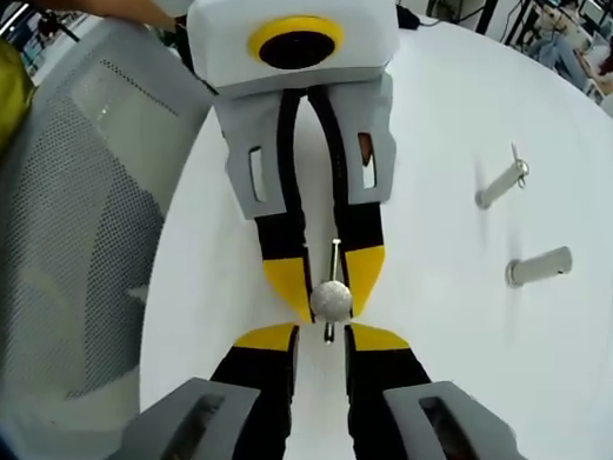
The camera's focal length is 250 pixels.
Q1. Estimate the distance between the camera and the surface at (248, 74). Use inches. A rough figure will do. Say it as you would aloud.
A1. Three inches.

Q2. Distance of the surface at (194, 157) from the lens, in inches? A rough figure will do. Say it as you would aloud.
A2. Nine inches.

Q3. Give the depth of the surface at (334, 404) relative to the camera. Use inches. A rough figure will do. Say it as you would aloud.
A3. Six inches.

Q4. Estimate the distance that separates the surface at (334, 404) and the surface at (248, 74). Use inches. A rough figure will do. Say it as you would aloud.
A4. Eight inches.

